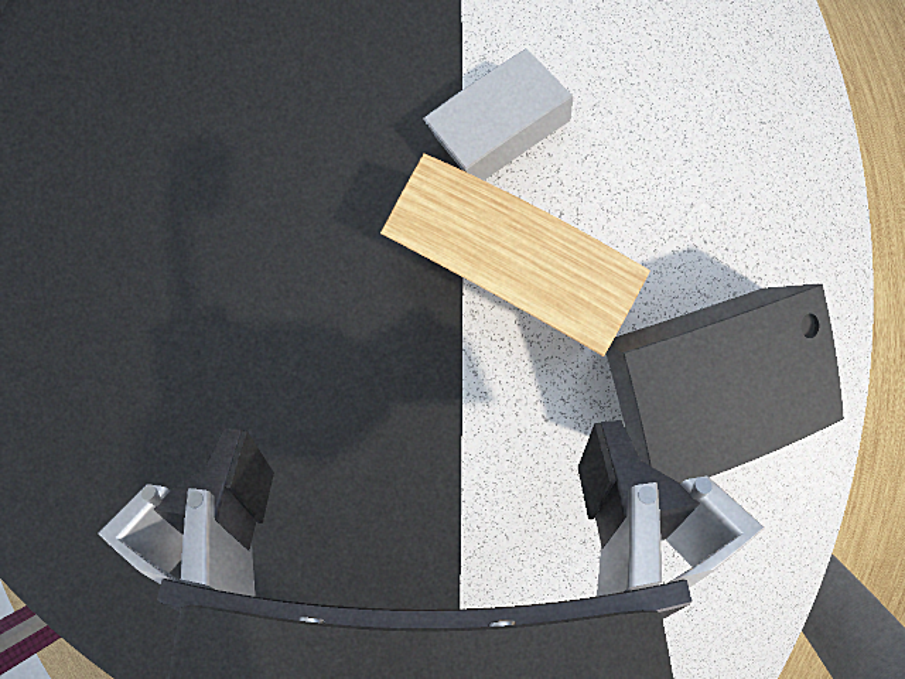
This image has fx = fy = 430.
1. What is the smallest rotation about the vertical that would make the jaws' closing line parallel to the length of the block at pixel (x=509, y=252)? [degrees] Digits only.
31
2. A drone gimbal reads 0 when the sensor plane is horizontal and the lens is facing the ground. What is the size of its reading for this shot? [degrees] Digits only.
13
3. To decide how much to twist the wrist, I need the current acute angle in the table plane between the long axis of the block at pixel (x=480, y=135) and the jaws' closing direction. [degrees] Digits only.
34
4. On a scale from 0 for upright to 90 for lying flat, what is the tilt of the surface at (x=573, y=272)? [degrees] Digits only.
90
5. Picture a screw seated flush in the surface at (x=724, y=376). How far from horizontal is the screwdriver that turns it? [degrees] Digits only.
90
